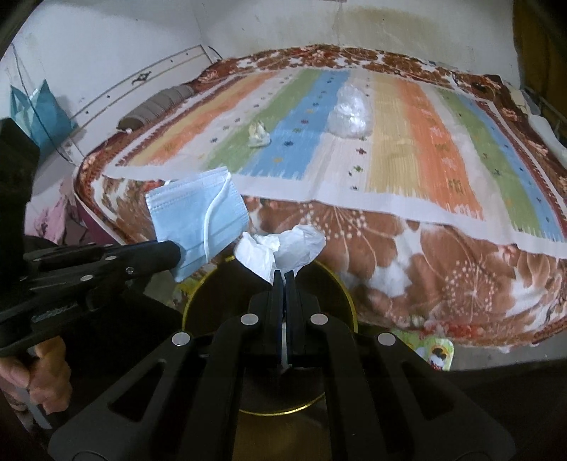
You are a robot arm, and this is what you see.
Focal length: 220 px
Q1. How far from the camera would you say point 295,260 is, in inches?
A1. 5.8in

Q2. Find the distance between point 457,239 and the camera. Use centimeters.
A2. 22.8cm

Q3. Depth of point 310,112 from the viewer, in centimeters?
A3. 51.0cm

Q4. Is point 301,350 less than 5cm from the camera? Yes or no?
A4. no

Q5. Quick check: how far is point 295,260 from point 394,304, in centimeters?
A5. 24.6cm

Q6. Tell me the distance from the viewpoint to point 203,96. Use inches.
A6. 32.7in

